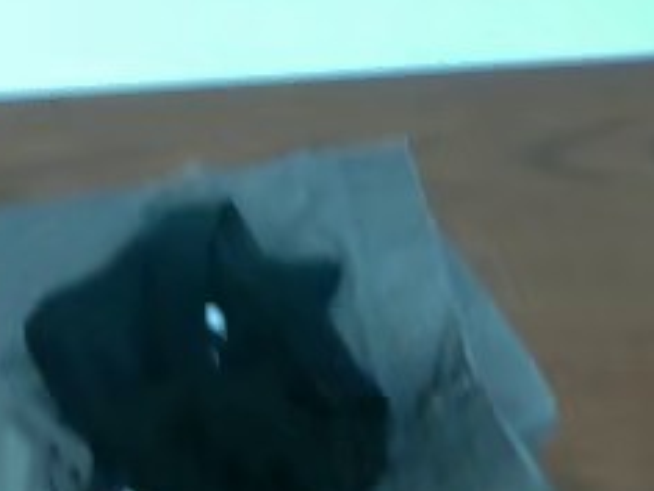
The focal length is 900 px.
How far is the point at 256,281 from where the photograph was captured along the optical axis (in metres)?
0.447

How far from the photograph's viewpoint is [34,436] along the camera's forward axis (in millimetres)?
427

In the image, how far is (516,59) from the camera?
69.4cm

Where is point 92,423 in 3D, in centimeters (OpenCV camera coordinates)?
(-10.3, 7.7, 39.9)

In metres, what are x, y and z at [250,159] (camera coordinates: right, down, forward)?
(-0.055, -0.062, 0.642)

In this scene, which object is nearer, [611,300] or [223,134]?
[611,300]

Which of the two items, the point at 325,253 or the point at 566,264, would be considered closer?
the point at 325,253

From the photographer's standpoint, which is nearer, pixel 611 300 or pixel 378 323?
pixel 378 323

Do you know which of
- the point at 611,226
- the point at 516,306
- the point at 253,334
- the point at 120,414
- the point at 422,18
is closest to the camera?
the point at 120,414

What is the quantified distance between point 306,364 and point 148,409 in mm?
74

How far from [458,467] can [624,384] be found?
0.156 metres

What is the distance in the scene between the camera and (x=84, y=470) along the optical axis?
1.349 feet

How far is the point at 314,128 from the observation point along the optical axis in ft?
2.170

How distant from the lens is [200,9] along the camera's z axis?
0.641m

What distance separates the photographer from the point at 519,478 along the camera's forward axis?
39.8 centimetres

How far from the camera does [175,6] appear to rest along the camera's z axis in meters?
0.640

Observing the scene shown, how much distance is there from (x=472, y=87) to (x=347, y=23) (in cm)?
10.8

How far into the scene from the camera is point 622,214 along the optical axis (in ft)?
1.966

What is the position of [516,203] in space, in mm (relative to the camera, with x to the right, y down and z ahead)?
(127, -29, 607)

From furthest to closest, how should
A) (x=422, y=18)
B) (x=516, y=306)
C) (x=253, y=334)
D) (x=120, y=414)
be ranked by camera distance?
(x=422, y=18), (x=516, y=306), (x=253, y=334), (x=120, y=414)

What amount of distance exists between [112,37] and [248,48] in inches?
3.95

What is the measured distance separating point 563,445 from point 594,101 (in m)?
0.287

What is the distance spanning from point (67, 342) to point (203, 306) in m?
0.068
